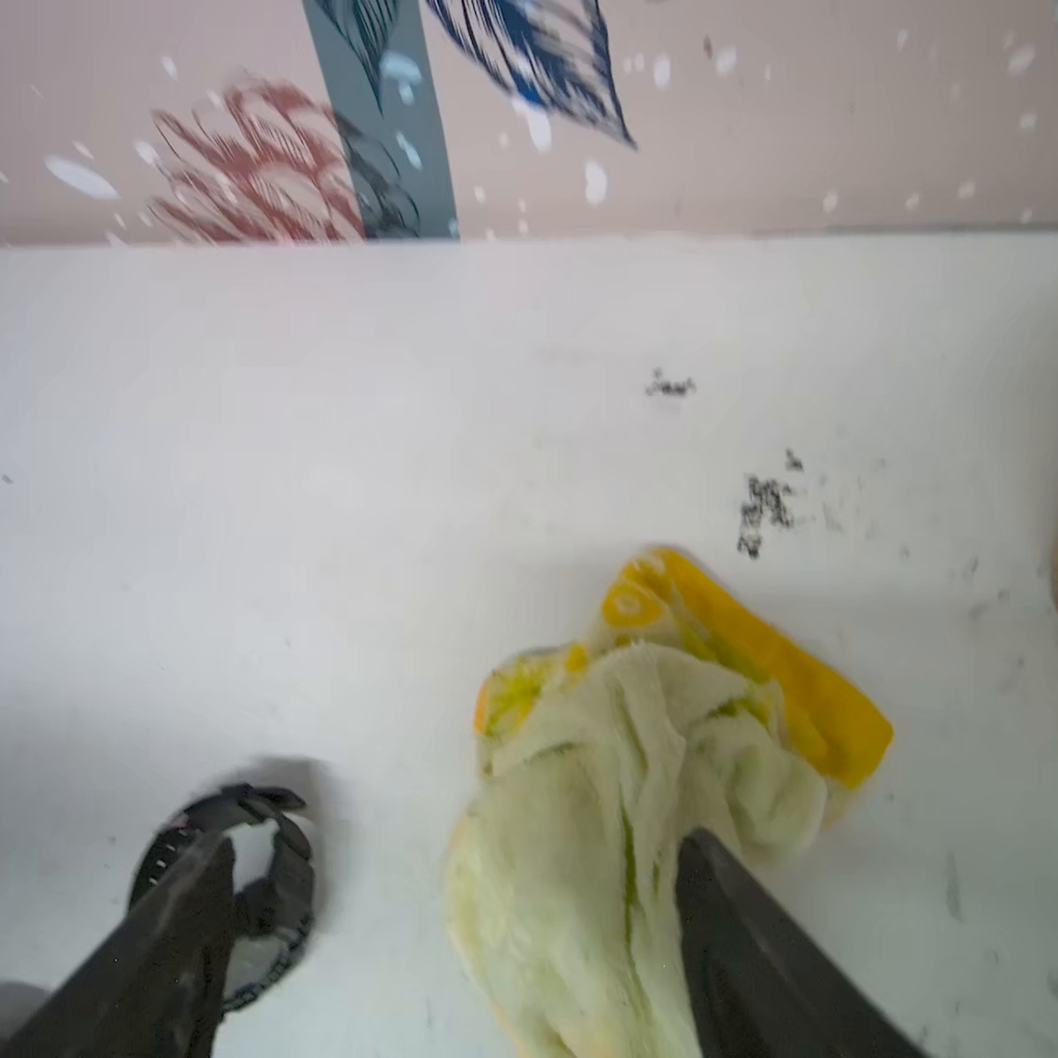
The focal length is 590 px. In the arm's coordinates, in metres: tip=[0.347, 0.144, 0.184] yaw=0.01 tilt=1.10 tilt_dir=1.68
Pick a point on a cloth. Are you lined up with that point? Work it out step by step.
Cloth: pixel (674, 725)
Where the gripper would land if lowered vertically: (528, 921)
Error right in the picture ≈ 0.052 m
Error up in the picture ≈ 0.049 m
Picture right, in the arm's axes = (cos(yaw), sin(yaw)) = (cos(0.01), sin(0.01)) = (1.000, 0.010)
Picture up, in the arm's axes = (-sin(yaw), cos(yaw)) = (-0.010, 1.000)
Move = error right * picture right + error up * picture up = 0.052 * (1.000, 0.010) + 0.049 * (-0.010, 1.000) = (0.052, 0.050) m
Goal = tip + move = (0.347, 0.144) + (0.052, 0.050) = (0.399, 0.194) m
Distance to move = sqrt(0.052^2 + 0.050^2) = 0.072 m
Lined up (within 0.02 m)? 0.072 >= 0.02, so no
